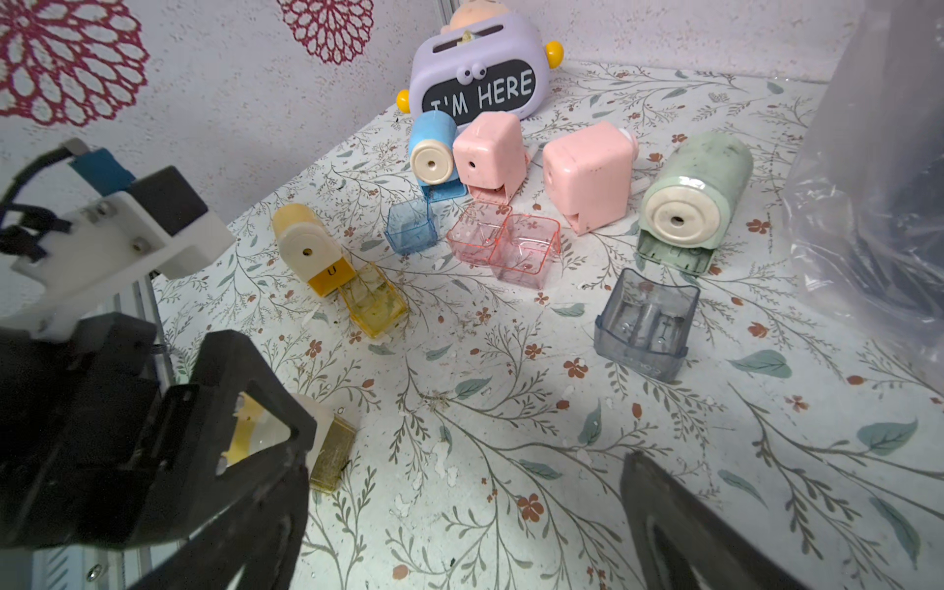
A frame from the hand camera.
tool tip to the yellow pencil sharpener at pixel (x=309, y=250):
29.9 centimetres
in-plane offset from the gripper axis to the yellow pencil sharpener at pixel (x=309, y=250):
left: 16.1 centimetres / down: 2.8 centimetres
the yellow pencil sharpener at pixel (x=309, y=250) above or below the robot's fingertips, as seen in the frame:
above
